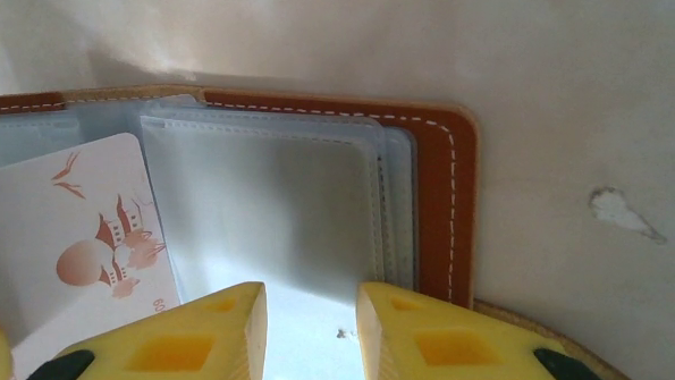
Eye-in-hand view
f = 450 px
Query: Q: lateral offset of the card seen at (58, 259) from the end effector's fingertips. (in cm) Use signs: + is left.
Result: +5.9
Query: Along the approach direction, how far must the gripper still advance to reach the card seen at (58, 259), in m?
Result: 0.010
